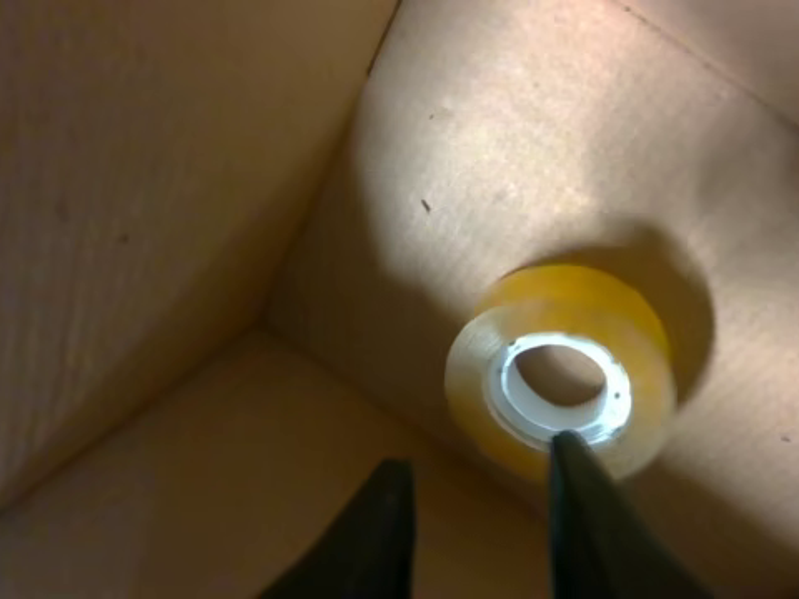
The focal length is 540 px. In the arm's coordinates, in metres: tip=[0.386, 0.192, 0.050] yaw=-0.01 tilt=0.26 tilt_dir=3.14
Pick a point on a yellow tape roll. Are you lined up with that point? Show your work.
Yellow tape roll: pixel (568, 306)
Where the gripper would land: (515, 369)
Error right in the image ≈ 0.011 m
Error up in the image ≈ 0.019 m
Image right, in the arm's axes = (cos(yaw), sin(yaw)) = (cos(-0.01), sin(-0.01)) = (1.000, -0.010)
Image up, in the arm's axes = (-sin(yaw), cos(yaw)) = (0.010, 1.000)
Move = error right * image right + error up * image up = 0.011 * (1.000, -0.010) + 0.019 * (0.010, 1.000) = (0.011, 0.019) m
Goal = tip + move = (0.386, 0.192) + (0.011, 0.019) = (0.397, 0.211) m
Distance to move = sqrt(0.011^2 + 0.019^2) = 0.022 m
Lined up (within 0.02 m)? 0.022 >= 0.02, so no
